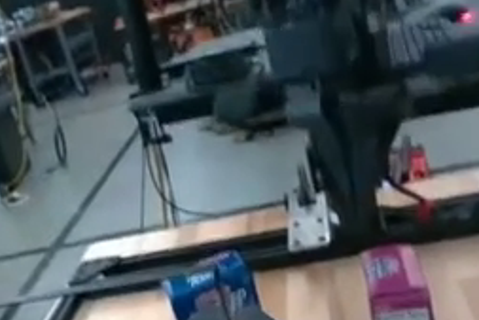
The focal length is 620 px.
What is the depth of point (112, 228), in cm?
344.1
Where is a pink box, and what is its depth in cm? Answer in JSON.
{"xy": [402, 311], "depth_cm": 42.4}
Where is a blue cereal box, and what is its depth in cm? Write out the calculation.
Position in the image: (220, 277)
Endpoints: (169, 298), (253, 275)
Size in pixels = √((253 - 169)² + (298 - 275)²) = 87 px
True size ≈ 7.4 cm
Depth = focal length × true size / size in pixels = 620 × 7.4 / 87 = 52.7 cm
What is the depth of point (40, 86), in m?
5.863
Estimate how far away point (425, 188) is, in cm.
81.0
